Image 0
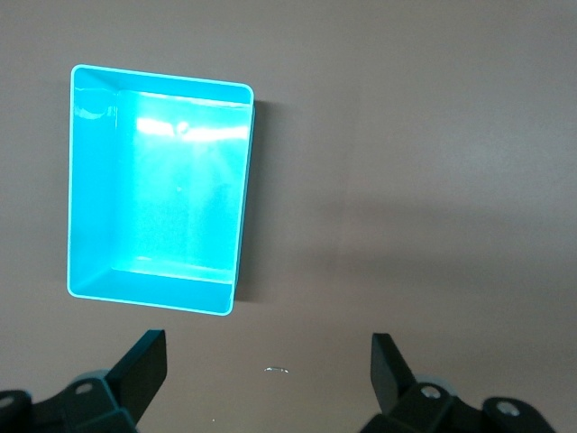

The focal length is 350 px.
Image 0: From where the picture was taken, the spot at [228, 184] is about 57.3 cm away.
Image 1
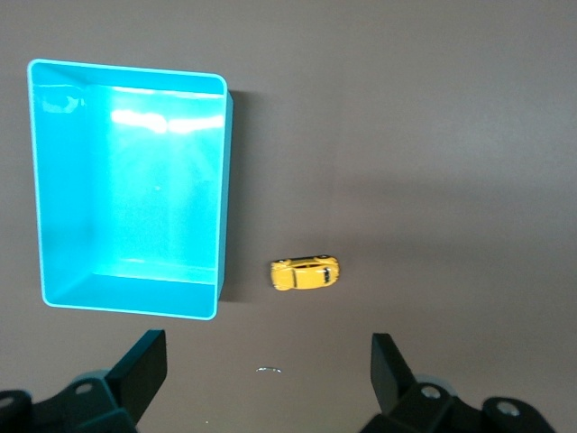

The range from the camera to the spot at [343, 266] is 57.2 cm.
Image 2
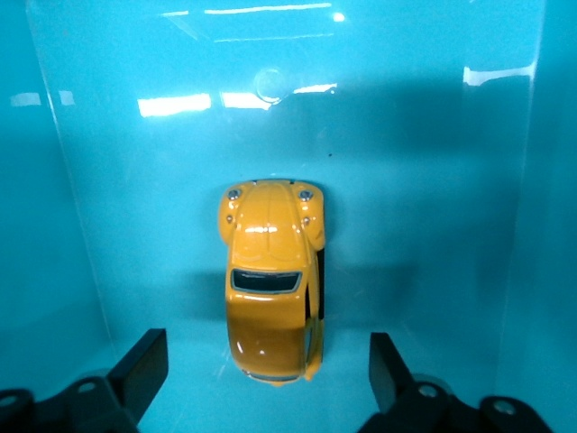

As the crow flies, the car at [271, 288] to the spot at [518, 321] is 11.7 cm.
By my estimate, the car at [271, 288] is 14.6 cm from the camera.
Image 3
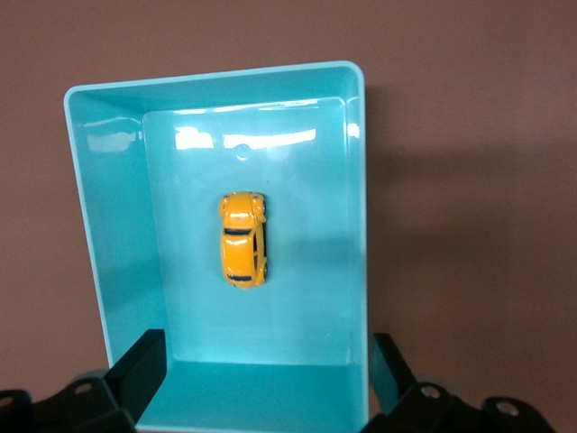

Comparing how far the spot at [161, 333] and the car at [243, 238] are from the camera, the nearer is the spot at [161, 333].
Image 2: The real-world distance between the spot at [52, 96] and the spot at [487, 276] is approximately 22.8 cm.
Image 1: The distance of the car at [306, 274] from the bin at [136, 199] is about 29.1 cm.
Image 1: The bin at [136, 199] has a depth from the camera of 55.0 cm.
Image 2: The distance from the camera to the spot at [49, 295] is 16.7 cm.
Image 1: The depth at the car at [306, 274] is 53.7 cm.
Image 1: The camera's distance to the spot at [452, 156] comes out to 53.3 cm.
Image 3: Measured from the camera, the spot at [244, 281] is 36.9 cm away.
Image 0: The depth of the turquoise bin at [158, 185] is 57.4 cm.
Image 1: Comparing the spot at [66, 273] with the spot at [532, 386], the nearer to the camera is the spot at [66, 273].
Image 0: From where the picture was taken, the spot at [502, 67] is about 53.8 cm away.
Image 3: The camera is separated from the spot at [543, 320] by 36.8 cm.
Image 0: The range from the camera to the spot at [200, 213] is 58.1 cm.
